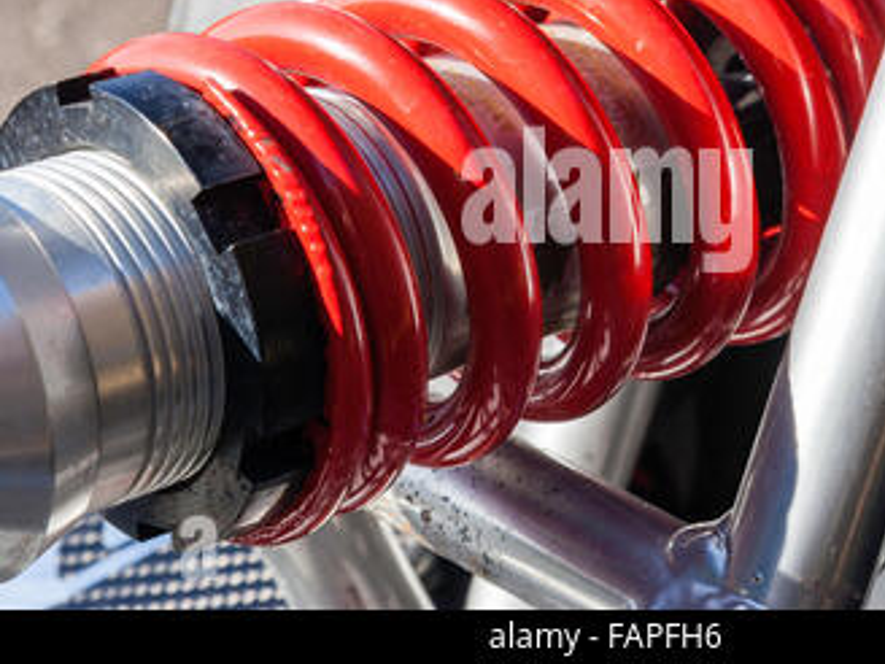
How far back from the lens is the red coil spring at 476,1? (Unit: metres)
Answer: I'd estimate 0.506 m.
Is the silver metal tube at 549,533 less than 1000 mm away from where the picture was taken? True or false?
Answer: True
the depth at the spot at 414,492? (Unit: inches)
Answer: 21.7 in, roughly.
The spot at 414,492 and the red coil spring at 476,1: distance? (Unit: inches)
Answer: Estimated: 4.6 in.
